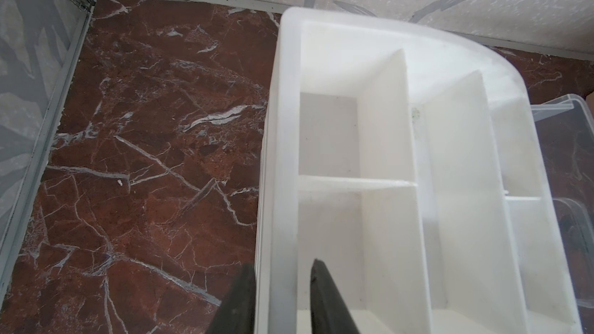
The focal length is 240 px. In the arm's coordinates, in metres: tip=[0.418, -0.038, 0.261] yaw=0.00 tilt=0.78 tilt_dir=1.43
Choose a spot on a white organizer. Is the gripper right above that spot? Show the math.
White organizer: pixel (280, 148)
Spot straight below the gripper: (282, 274)
Error right in the picture: about -0.003 m
Error up in the picture: about 0.043 m
Picture right, in the arm's axes = (cos(yaw), sin(yaw)) = (cos(0.00), sin(0.00)) = (1.000, 0.000)
Picture up, in the arm's axes = (-sin(yaw), cos(yaw)) = (0.000, 1.000)
Move = error right * picture right + error up * picture up = -0.003 * (1.000, 0.000) + 0.043 * (0.000, 1.000) = (-0.003, 0.043) m
Goal = tip + move = (0.418, -0.038) + (-0.003, 0.043) = (0.415, 0.005) m
Distance to move = sqrt((-0.003)^2 + 0.043^2) = 0.043 m
Lined up (within 0.02 m)? 0.043 >= 0.02, so no
